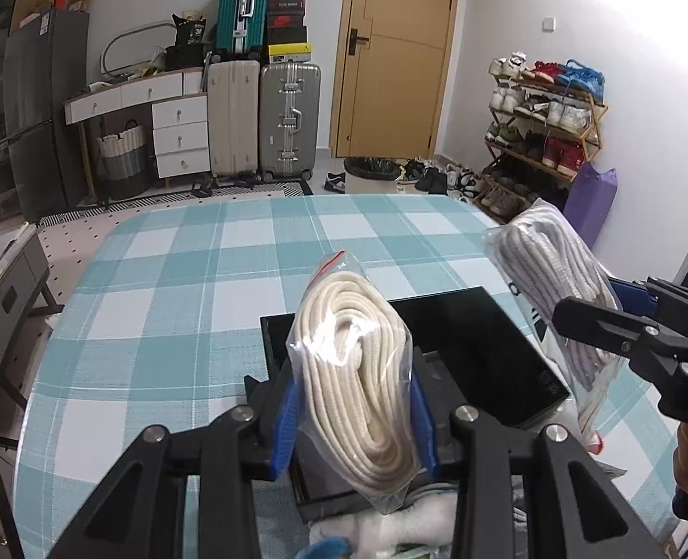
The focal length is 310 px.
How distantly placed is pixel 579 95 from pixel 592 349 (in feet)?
4.88

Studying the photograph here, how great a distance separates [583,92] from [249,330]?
5.011ft

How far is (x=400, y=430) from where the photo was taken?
0.10m

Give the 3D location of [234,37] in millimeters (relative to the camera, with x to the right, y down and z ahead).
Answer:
(-618, -1314, 1201)

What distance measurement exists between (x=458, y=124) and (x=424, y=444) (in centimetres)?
258.0

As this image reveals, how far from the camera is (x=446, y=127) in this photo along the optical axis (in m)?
2.28

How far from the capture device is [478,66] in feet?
5.63

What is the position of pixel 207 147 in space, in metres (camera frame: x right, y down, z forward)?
(-0.802, -0.764, 1.542)

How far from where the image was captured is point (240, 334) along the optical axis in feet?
0.88

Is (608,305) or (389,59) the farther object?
(389,59)

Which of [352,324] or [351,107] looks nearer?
[352,324]

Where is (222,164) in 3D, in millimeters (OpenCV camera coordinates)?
(-728, -684, 1633)

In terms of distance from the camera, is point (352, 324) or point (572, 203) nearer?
point (352, 324)

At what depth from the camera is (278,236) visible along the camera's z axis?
413 millimetres

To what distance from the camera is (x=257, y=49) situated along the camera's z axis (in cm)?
132.3

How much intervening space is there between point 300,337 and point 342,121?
234.6 cm

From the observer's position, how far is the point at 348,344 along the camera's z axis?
10.6 cm

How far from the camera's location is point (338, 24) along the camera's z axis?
5.250 feet

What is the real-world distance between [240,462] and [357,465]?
4.6cm

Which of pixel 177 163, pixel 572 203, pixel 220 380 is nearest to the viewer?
pixel 220 380

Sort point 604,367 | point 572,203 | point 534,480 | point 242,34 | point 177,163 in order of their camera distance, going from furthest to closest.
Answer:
point 177,163 → point 242,34 → point 572,203 → point 604,367 → point 534,480

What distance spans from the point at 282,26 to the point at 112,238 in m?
1.68

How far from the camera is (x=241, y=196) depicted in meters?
1.60
